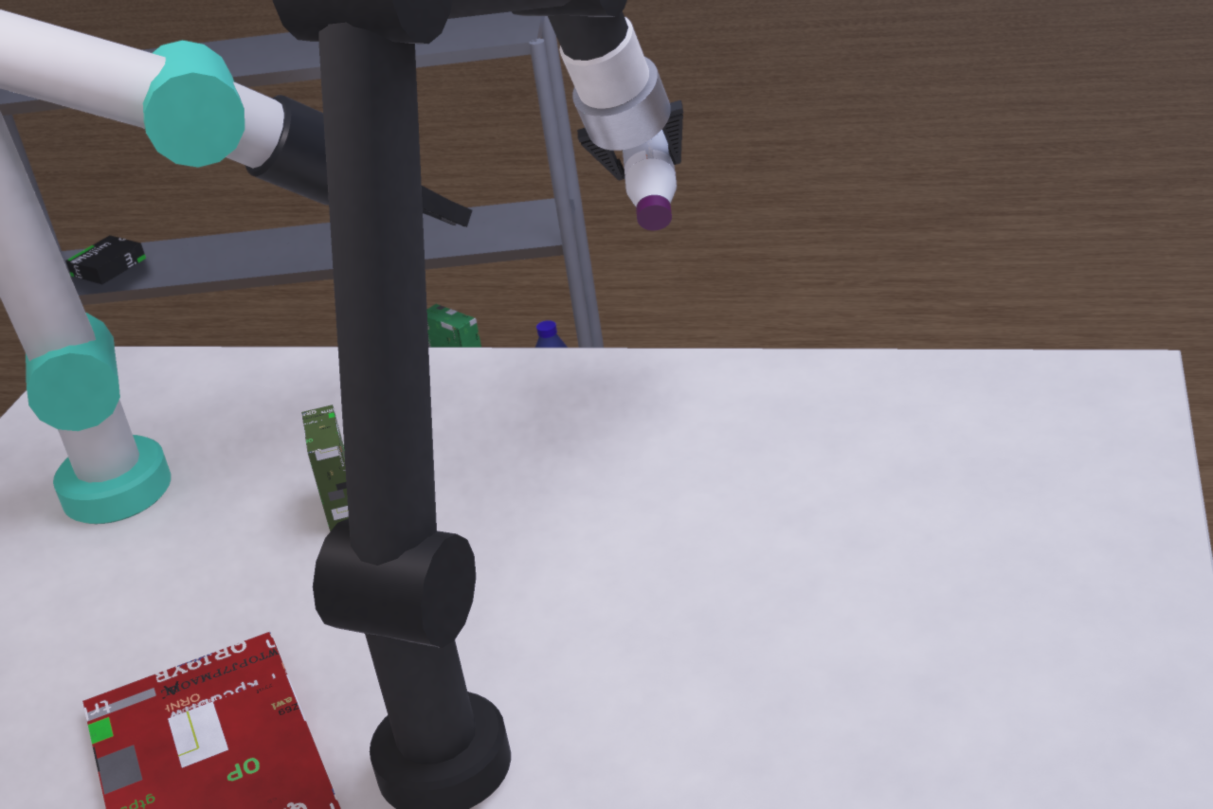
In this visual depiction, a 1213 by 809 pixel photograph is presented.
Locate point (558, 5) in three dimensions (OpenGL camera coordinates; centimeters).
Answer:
(-3.6, 30.2, -117.5)

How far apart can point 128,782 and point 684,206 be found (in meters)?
2.749

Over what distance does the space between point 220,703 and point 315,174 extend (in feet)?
1.466

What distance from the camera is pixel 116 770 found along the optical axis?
1.149m

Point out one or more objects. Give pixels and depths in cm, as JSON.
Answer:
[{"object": "box", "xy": [327, 461], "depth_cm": 134.5}]

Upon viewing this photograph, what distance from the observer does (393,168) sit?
0.927 meters

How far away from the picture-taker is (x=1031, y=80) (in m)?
4.074

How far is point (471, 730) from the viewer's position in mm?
1096

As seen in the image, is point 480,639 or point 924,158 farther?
point 924,158

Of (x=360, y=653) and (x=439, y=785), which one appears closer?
(x=439, y=785)

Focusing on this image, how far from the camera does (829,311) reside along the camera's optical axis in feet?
10.596

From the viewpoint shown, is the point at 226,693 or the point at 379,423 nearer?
the point at 379,423

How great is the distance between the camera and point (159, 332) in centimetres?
353.7

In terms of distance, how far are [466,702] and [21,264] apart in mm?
563

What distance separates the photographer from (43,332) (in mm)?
1352

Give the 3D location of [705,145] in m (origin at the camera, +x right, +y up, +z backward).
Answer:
(0.255, 0.667, -4.002)

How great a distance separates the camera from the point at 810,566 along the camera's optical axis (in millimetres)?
1261

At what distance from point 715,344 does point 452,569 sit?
2199mm
